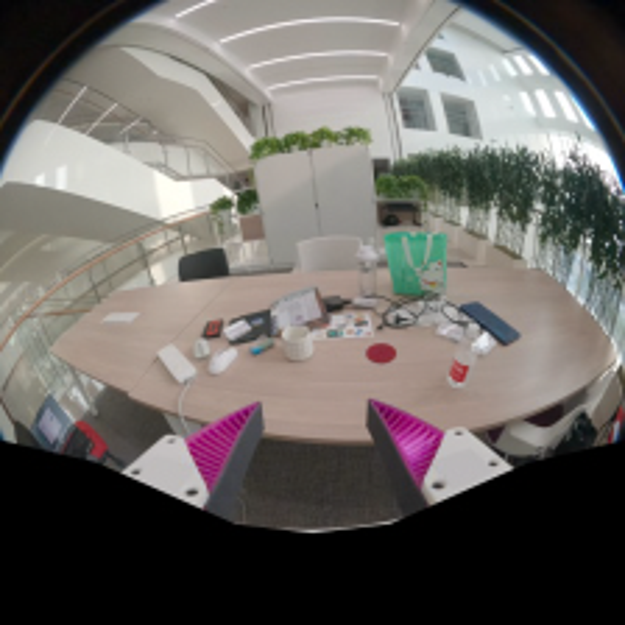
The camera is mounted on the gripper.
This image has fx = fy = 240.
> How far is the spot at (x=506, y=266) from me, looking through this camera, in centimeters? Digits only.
216.1
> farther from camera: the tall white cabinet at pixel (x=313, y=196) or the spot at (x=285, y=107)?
spot at (x=285, y=107)
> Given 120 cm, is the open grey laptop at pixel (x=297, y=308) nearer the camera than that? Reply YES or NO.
YES
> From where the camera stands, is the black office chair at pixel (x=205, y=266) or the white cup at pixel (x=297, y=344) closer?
white cup
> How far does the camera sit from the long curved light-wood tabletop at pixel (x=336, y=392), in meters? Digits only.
0.588
